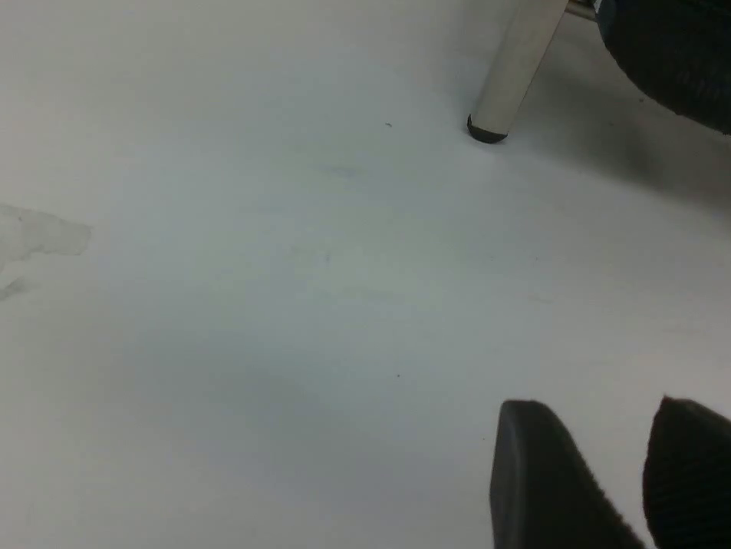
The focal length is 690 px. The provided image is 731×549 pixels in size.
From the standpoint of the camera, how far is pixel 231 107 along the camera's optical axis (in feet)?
1.197

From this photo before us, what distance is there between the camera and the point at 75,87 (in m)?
0.342

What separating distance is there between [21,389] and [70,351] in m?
0.021

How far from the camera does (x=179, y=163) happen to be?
321 mm

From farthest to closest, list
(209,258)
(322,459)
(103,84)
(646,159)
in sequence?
(646,159) → (103,84) → (209,258) → (322,459)

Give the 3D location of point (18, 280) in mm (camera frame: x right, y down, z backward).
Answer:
(-128, 2, -251)

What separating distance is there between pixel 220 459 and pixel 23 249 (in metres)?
0.116

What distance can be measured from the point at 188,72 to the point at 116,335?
0.613 ft

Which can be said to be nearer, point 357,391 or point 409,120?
point 357,391

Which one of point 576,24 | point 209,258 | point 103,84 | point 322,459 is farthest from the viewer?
point 576,24

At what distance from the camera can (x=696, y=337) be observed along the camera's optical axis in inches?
13.08

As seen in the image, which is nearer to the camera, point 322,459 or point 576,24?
point 322,459

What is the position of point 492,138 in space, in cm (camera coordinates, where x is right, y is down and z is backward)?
(7.1, -7.7, -39.7)

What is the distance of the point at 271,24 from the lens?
1.432ft

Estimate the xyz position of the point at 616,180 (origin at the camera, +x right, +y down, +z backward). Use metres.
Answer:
(0.147, -0.055, -0.415)

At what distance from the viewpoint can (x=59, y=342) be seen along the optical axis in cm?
23.7

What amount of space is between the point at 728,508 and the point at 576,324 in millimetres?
224

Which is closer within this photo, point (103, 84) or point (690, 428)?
point (690, 428)

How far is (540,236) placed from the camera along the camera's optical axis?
35.7 centimetres

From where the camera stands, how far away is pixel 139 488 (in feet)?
0.686

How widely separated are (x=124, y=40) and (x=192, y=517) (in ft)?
0.925

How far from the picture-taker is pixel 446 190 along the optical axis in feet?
1.193

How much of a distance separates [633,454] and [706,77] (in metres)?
0.153
